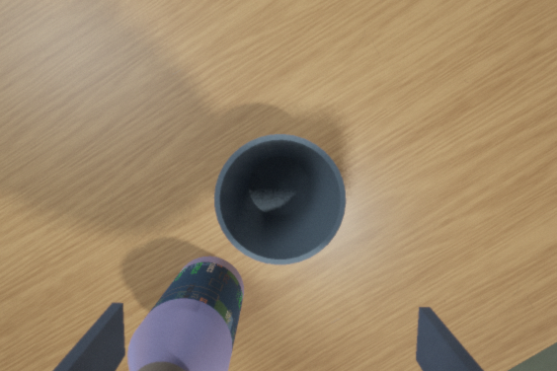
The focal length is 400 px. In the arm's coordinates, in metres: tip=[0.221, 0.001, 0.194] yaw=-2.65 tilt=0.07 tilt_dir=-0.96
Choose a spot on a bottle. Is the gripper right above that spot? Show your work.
Bottle: pixel (186, 338)
Spot straight below the gripper: (272, 238)
Offset right in the picture ≈ -0.039 m
Offset up in the picture ≈ -0.022 m
Picture right, in the arm's axes = (cos(yaw), sin(yaw)) = (cos(-2.65), sin(-2.65)) = (-0.882, -0.472)
Picture up, in the arm's axes = (-sin(yaw), cos(yaw)) = (0.472, -0.882)
Move = offset right × picture right + offset up × picture up = -0.039 × (-0.882, -0.472) + (-0.022) × (0.472, -0.882) = (0.024, 0.038) m
New position = tip + move = (0.221, 0.001) + (0.024, 0.038) = (0.245, 0.039) m
Length of the move = √(0.024² + 0.038²) = 0.045 m
Lined up (within 0.02 m)? 0.045 ≥ 0.02, so no
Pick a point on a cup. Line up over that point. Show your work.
Cup: pixel (279, 199)
Spot straight below the gripper: (272, 238)
Offset right in the picture ≈ 0.005 m
Offset up in the picture ≈ 0.029 m
Picture right, in the arm's axes = (cos(yaw), sin(yaw)) = (cos(-2.65), sin(-2.65)) = (-0.882, -0.472)
Picture up, in the arm's axes = (-sin(yaw), cos(yaw)) = (0.472, -0.882)
Move = offset right × picture right + offset up × picture up = 0.005 × (-0.882, -0.472) + 0.029 × (0.472, -0.882) = (0.009, -0.028) m
New position = tip + move = (0.221, 0.001) + (0.009, -0.028) = (0.230, -0.027) m
Length of the move = √(0.009² + (-0.028)²) = 0.029 m
Lined up already (within 0.02 m)? 0.029 ≥ 0.02, so no
